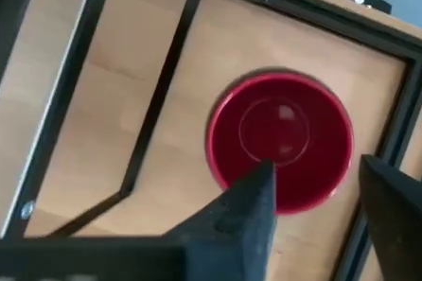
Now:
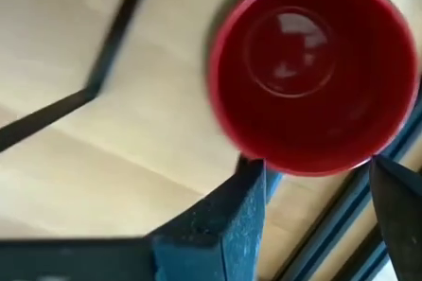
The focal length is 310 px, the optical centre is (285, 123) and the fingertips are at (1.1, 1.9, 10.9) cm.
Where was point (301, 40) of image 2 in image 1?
[279, 119]
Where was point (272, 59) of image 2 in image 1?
[261, 139]
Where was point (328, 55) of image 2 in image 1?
[302, 127]
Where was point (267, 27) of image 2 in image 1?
[251, 118]
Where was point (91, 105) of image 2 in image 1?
[126, 202]
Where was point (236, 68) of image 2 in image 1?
[234, 152]
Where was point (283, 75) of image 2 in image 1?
[272, 149]
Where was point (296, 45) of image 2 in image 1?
[277, 124]
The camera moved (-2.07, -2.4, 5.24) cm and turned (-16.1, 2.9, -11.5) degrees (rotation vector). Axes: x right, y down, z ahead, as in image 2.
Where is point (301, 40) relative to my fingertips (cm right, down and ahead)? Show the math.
Same point in image 1: (279, 119)
Lens distortion: small
With the camera's turn undone = (279, 119) rotated by (16.1, -2.9, 11.5) degrees = (273, 27)
Disparity in x = 273 - 301 = -28 px
Pixels from centre = 273 - 285 = -12 px
Depth = (focal length × move right - pixels from centre × move ahead) / disparity = (310 × (-2.07) - (-12) × 5.24) / (-28) = (-641.7 - (-62.88)) / (-28) = -578.82 / (-28) = 20.7 cm
Right of the camera = (x - centre x) × depth / focal length = (301 - 285) × 20.7 / 310 = 1.1 cm
Down from the camera = (y - centre y) × depth / focal length = (40 - 123) × 20.7 / 310 = -5.5 cm
From the fingertips = (right, down, depth) - fingertips = (1.1, -5.5, 20.7) - (1.1, 1.9, 10.9) = (0.0, -7.4, 9.8) cm
Would the fingertips close on that exact spot? no
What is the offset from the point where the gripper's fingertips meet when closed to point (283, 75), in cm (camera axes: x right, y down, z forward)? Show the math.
Same point in image 1: (272, 149)
Lens distortion: small
With the camera's turn undone = (272, 149) rotated by (16.1, -2.9, 11.5) degrees = (260, 57)
Disparity in x = 260 - 283 = -23 px
Pixels from centre = 260 - 285 = -25 px
Depth = (focal length × move right - pixels from centre × move ahead) / disparity = (310 × (-2.07) - (-25) × 5.24) / (-23) = (-641.7 - (-131)) / (-23) = -510.7 / (-23) = 22.2 cm
Right of the camera = (x - centre x) × depth / focal length = (283 - 285) × 22.2 / 310 = -0.1 cm
Down from the camera = (y - centre y) × depth / focal length = (75 - 123) × 22.2 / 310 = -3.4 cm
From the fingertips = (right, down, depth) - fingertips = (-0.1, -3.4, 22.2) - (1.1, 1.9, 10.9) = (-1.2, -5.3, 11.3) cm
Would the fingertips close on that exact spot? no
